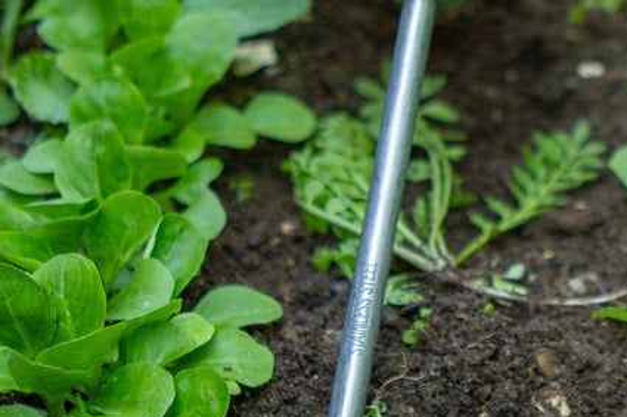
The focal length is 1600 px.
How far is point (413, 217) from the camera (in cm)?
41.8
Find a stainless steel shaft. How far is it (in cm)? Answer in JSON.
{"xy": [375, 255], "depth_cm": 36.8}
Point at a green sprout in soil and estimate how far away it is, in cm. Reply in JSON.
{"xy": [430, 183], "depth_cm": 43.3}
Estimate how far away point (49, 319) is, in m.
0.351
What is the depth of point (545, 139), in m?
0.441
